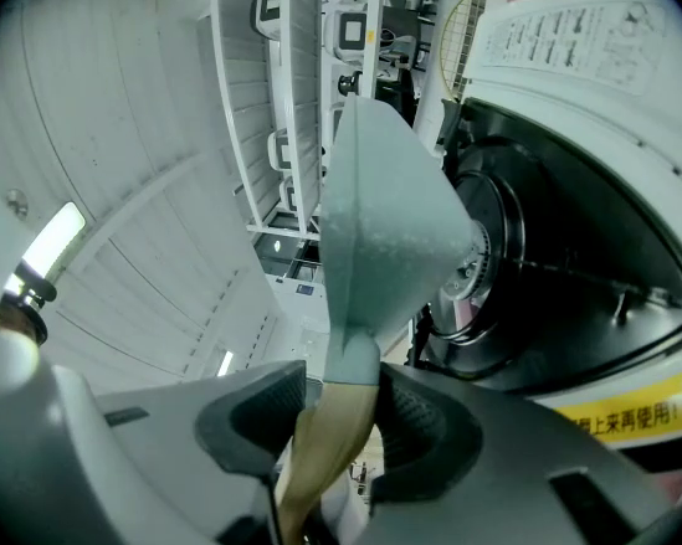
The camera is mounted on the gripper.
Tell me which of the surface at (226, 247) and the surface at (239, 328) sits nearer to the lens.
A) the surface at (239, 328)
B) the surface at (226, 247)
B
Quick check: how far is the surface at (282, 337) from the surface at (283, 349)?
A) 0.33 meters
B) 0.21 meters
A
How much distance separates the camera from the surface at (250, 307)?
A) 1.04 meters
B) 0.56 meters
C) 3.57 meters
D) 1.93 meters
C
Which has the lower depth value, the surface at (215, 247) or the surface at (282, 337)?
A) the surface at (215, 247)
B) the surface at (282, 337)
A
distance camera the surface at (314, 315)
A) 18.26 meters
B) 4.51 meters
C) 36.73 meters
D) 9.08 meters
B
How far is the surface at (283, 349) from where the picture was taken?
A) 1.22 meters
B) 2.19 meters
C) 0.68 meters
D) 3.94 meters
D
